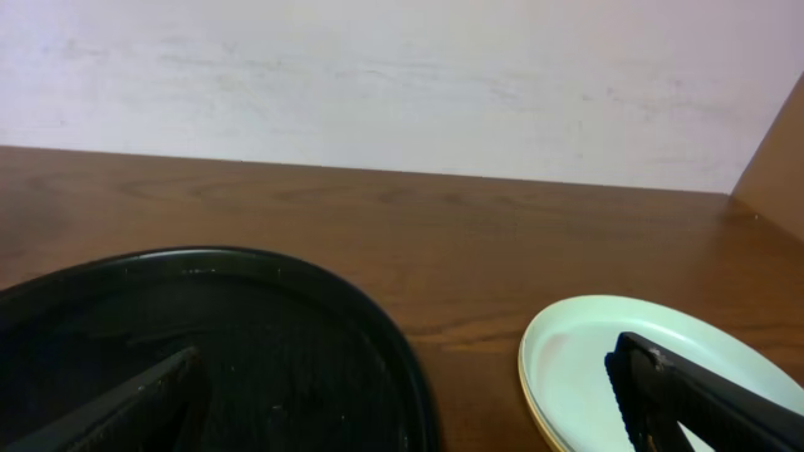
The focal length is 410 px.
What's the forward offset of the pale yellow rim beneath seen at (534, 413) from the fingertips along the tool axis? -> Something like 118 mm.
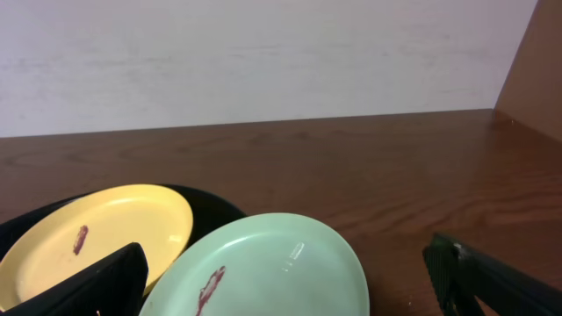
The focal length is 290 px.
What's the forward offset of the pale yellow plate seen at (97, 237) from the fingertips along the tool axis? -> Something like 182 mm.
